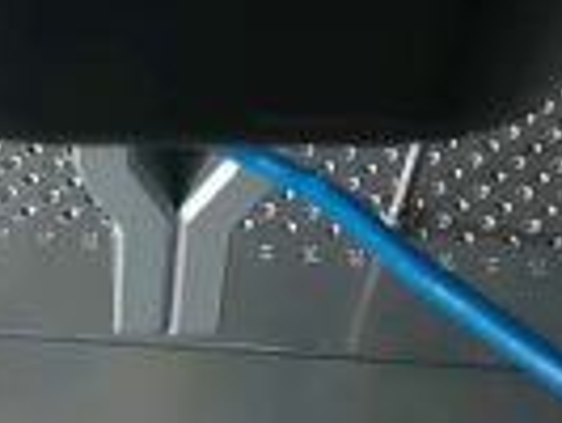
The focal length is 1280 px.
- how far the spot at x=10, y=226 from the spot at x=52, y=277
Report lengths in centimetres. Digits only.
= 3.5
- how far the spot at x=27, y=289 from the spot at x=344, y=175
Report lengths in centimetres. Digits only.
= 16.5
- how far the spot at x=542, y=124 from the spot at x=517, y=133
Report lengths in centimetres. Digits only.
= 1.6
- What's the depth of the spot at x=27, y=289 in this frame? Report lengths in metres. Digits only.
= 0.548
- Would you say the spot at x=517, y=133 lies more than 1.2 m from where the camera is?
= nope
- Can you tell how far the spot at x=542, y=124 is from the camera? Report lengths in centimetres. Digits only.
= 66.2
